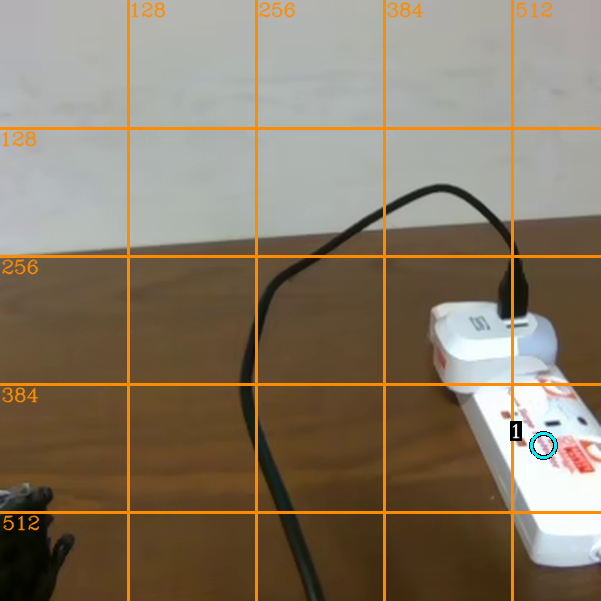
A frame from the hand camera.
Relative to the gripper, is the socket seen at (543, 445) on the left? no
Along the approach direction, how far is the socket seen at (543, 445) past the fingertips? ~181mm
